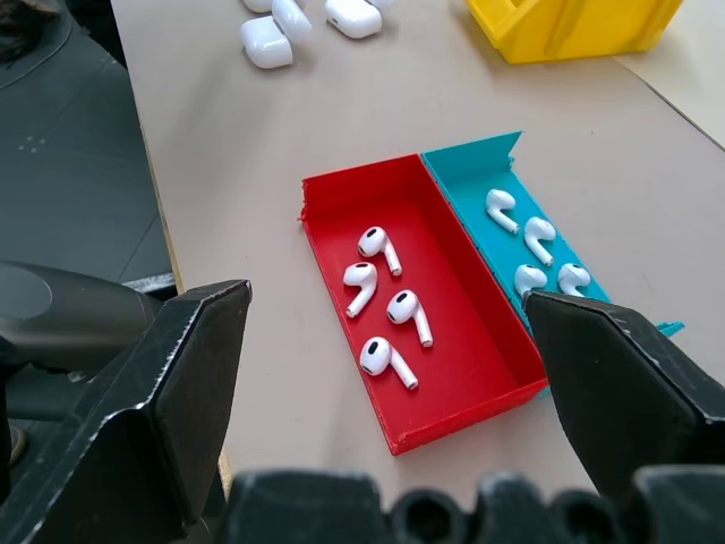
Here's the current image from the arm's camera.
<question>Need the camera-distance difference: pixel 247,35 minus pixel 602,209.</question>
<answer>6.3 cm.</answer>
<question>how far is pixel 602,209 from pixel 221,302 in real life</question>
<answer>28.0 cm.</answer>
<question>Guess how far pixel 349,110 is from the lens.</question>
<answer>33.5 cm.</answer>
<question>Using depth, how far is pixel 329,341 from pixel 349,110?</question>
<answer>18.9 cm.</answer>
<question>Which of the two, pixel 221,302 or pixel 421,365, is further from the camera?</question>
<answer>Pixel 421,365.</answer>
